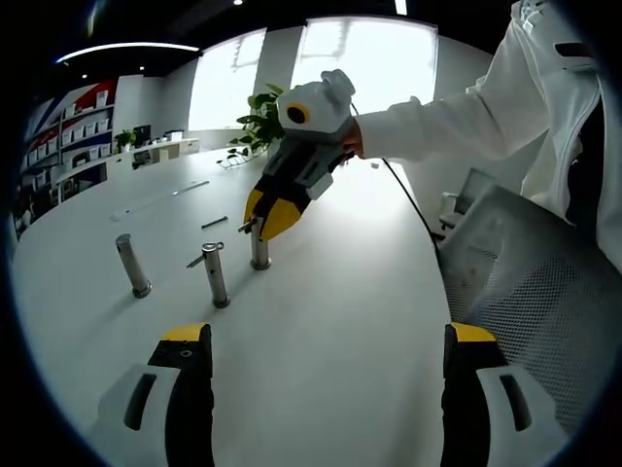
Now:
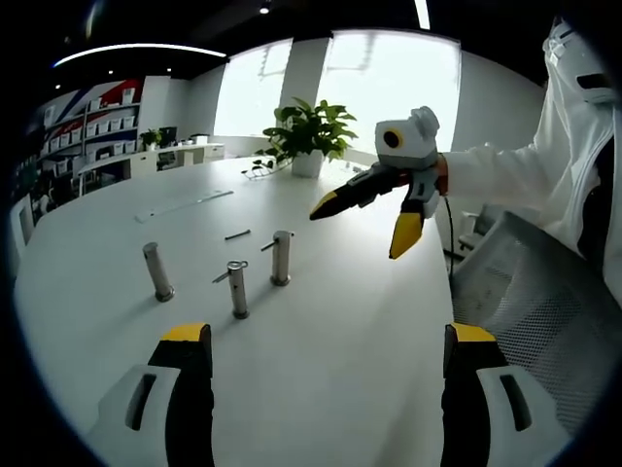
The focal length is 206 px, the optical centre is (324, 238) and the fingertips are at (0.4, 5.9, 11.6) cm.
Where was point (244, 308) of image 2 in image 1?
[224, 296]
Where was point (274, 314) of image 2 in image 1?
[257, 300]
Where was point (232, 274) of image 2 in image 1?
[208, 258]
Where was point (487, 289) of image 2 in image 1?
[471, 267]
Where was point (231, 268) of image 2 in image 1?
[206, 249]
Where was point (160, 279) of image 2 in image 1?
[136, 274]
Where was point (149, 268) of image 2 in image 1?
[124, 263]
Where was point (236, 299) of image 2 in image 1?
[214, 285]
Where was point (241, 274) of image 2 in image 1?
[217, 258]
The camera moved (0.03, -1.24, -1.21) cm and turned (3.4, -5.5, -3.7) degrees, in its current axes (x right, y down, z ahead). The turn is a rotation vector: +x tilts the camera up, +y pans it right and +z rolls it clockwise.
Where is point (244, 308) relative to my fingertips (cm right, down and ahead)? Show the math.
In image 1: (224, 296)
Lens distortion: too large to triangulate
Estimated depth ≈ 18.7 cm
Right of the camera ≈ -8.0 cm
Down from the camera ≈ 7.1 cm
From the fingertips = (right, down, depth) - fingertips = (-8.0, 7.1, 18.7) - (0.4, 5.9, 11.6) = (-8.4, 1.2, 7.1) cm
Would closing now pinch that exact spot? no
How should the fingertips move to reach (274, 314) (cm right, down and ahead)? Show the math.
In image 1: (257, 300)
Lens distortion: small
Corrected for the turn = (257, 300) rotated by (-3.4, 5.5, 3.7) degrees = (273, 308)
Disparity in y = 308 - 314 = -6 px, too small to triangulate
Estimated depth ≈ 20.3 cm
Right of the camera ≈ -5.3 cm
Down from the camera ≈ 8.1 cm
From the fingertips = (right, down, depth) - fingertips = (-5.3, 8.1, 20.3) - (0.4, 5.9, 11.6) = (-5.7, 2.2, 8.7) cm
Would closing now pinch that exact spot? no
